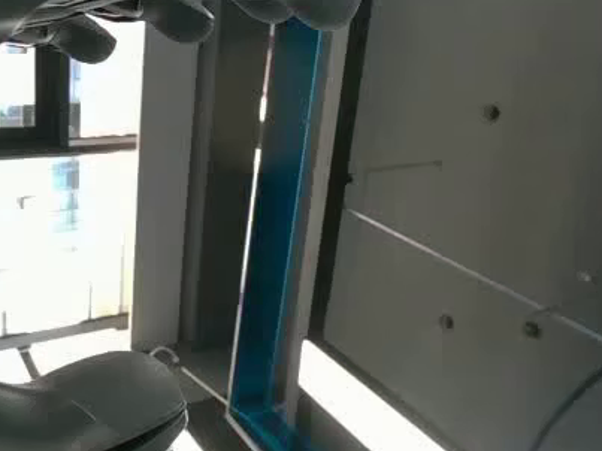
The point at column 426, row 250 appears at a camera distance of 2.4 metres.
For the point at column 188, row 342 versus the point at column 477, row 166, closer to the camera is the point at column 477, row 166.
The distance between the lens and the point at column 283, row 57 is 2.0 metres.
Measured from the camera, the point at column 295, row 170 is 2.1 metres away.
